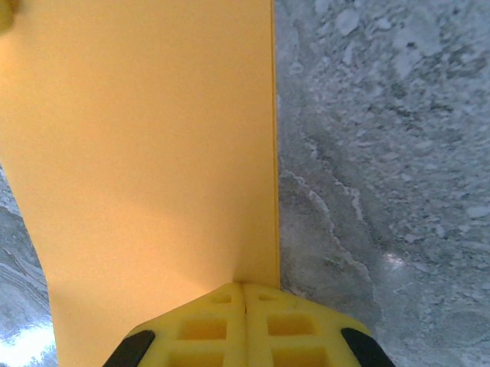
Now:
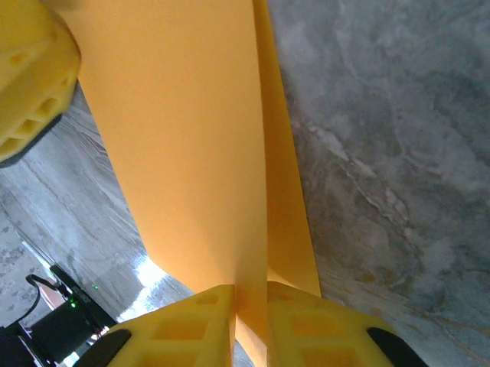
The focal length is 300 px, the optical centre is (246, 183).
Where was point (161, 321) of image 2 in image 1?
on the gripper
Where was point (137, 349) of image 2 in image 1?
on the gripper
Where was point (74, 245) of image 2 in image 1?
out of view
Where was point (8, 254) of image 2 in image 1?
out of view
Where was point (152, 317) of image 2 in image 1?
on the gripper
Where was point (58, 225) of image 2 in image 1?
out of view
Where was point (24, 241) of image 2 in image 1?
out of view
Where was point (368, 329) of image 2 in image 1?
on the gripper
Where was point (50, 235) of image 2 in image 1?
out of view
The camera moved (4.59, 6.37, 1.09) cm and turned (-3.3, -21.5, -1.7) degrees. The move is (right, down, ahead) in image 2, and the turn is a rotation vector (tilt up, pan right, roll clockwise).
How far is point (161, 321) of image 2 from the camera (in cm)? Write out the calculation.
Same point in image 1: it moves with the camera, so can't triangulate
Depth ≈ 7.0 cm
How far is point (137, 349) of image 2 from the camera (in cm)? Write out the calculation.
Same point in image 1: it moves with the camera, so can't triangulate
Depth ≈ 5.8 cm
